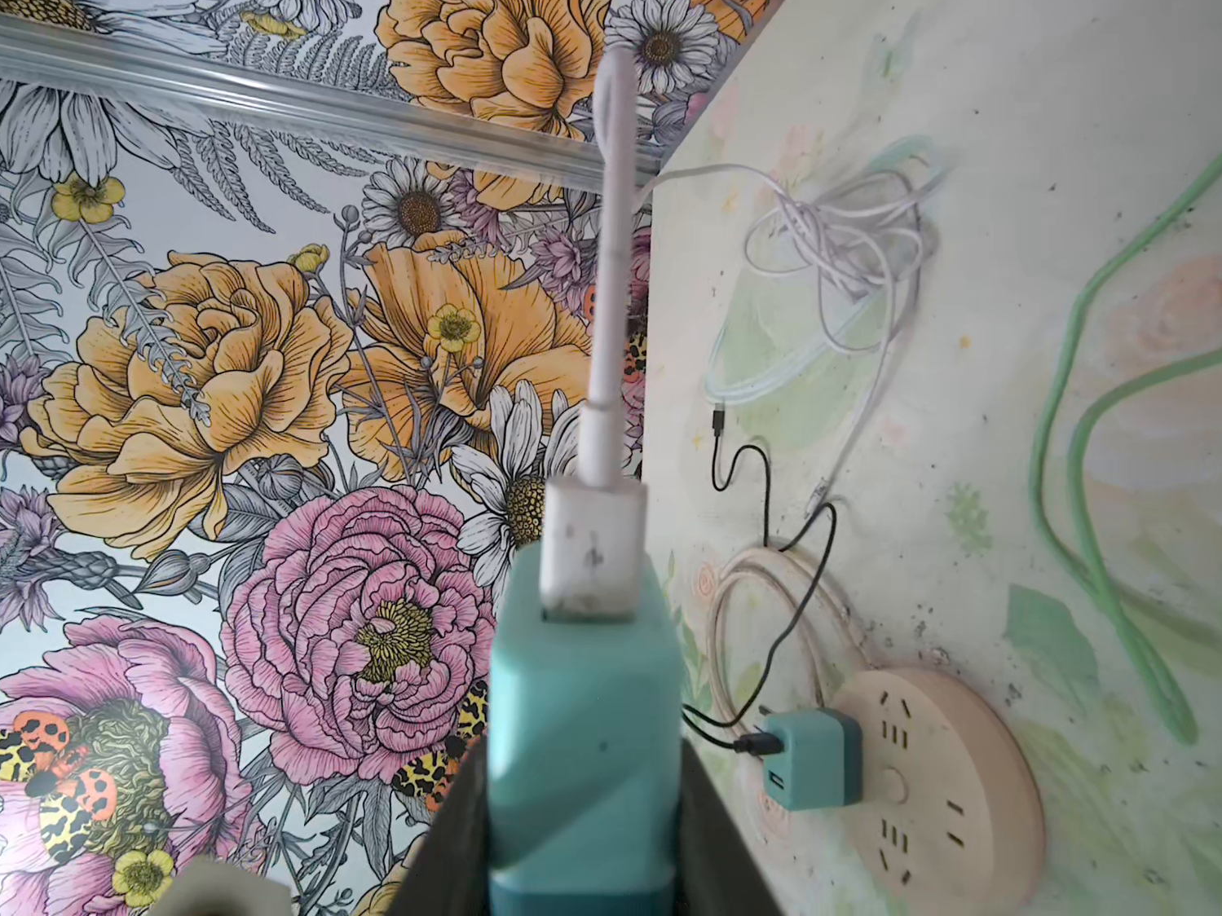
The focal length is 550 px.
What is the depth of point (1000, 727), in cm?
24.8
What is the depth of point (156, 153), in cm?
63.5
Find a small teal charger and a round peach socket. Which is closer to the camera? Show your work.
Small teal charger: pixel (811, 759), depth ≈ 28.2 cm
Round peach socket: pixel (941, 785), depth ≈ 24.6 cm
Comparison: 24.6 < 28.2
Closer: round peach socket
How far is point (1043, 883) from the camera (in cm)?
22.9
